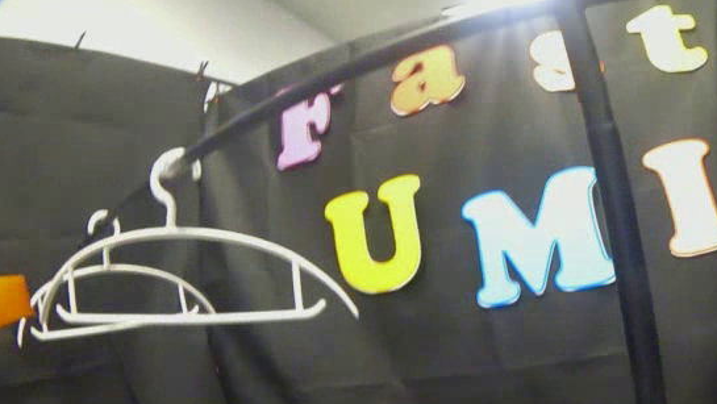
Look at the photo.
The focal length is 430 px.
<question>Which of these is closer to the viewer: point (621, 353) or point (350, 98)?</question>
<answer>Point (621, 353).</answer>
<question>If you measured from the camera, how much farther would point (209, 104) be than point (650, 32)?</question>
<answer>About 28.1 in.</answer>
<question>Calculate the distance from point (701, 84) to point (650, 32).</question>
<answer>About 8.9 in.</answer>
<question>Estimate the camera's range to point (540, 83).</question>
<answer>About 37.1 in.</answer>
